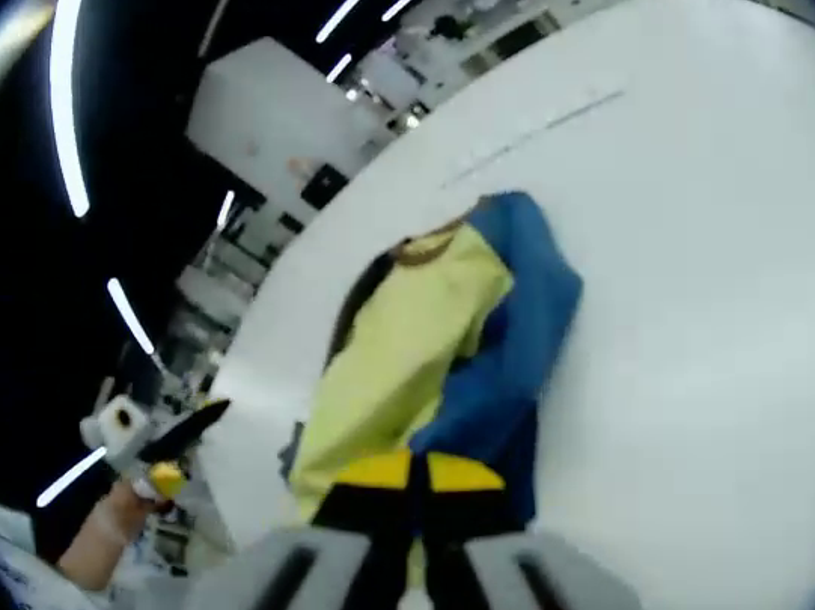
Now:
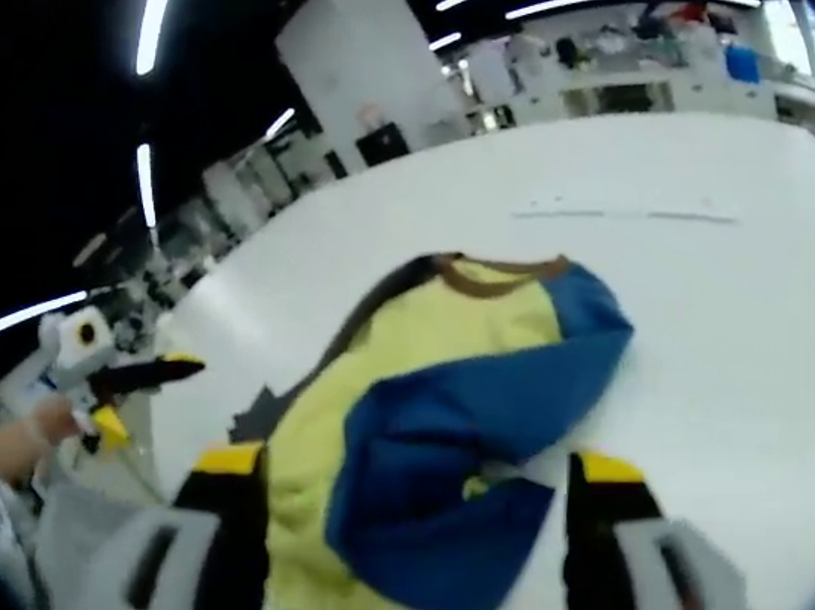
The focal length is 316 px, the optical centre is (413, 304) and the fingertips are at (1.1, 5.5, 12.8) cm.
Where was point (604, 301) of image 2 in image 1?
[525, 210]
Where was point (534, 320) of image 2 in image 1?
[476, 256]
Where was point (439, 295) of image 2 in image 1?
[399, 278]
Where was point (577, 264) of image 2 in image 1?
[497, 194]
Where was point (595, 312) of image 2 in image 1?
[520, 222]
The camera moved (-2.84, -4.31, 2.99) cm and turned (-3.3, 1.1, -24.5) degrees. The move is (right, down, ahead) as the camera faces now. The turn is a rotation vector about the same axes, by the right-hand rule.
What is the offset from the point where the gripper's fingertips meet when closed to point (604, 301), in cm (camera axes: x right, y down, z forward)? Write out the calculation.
Same point in image 1: (525, 210)
Lens distortion: noticeable, but triangulation still works here
Without the rotation = (525, 210) rotated by (3.3, -1.1, 24.5) degrees = (553, 246)
Disparity in y = 246 - 301 = -55 px
Pixels from centre = 246 - 304 = -58 px
Depth = (focal length × move down - pixels from centre × move ahead) / disparity = (316 × (-4.31) - (-58) × 2.99) / (-55) = (-1361.96 - (-173.42)) / (-55) = -1188.54 / (-55) = 21.6 cm
Right of the camera ≈ 15.1 cm
Down from the camera ≈ -0.2 cm
Offset = (right, down, depth) - fingertips = (15.1, -0.2, 21.6) - (1.1, 5.5, 12.8) = (14.0, -5.7, 8.8) cm
Between the fingers? no
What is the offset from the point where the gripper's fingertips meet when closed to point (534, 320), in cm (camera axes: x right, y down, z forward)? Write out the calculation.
Same point in image 1: (476, 256)
Lens distortion: small
Without the rotation = (476, 256) rotated by (3.3, -1.1, 24.5) degrees = (488, 267)
Disparity in y = 267 - 320 = -53 px
Pixels from centre = 267 - 304 = -37 px
Depth = (focal length × move down - pixels from centre × move ahead) / disparity = (316 × (-4.31) - (-37) × 2.99) / (-53) = (-1361.96 - (-110.63)) / (-53) = -1251.33 / (-53) = 23.6 cm
Right of the camera ≈ 9.5 cm
Down from the camera ≈ 1.2 cm
Offset = (right, down, depth) - fingertips = (9.5, 1.2, 23.6) - (1.1, 5.5, 12.8) = (8.4, -4.3, 10.8) cm
Between the fingers? no
